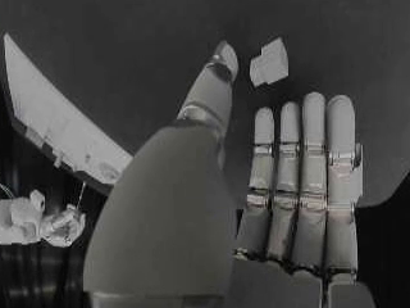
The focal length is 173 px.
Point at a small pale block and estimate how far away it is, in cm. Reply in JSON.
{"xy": [268, 62], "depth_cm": 11.0}
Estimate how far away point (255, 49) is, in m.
0.125
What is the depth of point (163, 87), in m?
0.172
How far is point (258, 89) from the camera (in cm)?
15.5
